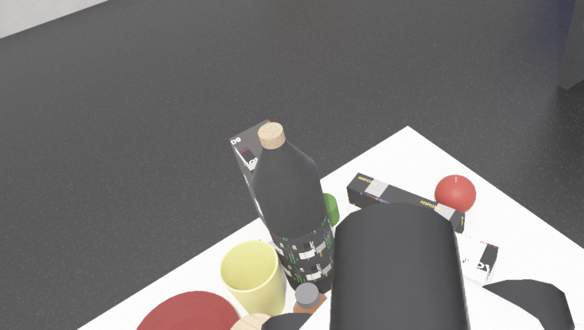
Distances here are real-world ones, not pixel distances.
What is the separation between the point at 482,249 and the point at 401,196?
16.8 centimetres

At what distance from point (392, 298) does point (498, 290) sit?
209mm

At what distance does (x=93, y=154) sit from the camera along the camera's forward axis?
2.255 meters

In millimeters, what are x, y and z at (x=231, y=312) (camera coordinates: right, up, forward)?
(-94, -227, 762)

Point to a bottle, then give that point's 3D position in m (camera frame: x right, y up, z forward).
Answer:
(294,210), at (0.003, -0.057, 0.626)

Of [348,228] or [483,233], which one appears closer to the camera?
[348,228]

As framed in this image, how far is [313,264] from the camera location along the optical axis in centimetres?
71.4

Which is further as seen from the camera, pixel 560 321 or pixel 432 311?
pixel 560 321

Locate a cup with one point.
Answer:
(252, 273)

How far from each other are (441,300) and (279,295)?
448mm

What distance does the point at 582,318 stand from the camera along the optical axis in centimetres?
67.1

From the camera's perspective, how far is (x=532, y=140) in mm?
1797

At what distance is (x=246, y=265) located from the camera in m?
0.758

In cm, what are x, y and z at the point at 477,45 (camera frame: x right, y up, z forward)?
(84.3, 54.6, 225.7)

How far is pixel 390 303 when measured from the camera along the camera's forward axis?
30.9 cm

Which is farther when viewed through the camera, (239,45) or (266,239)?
(239,45)

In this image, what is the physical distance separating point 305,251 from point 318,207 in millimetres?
76

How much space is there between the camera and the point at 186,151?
2.139 m

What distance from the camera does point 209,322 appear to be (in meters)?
0.774
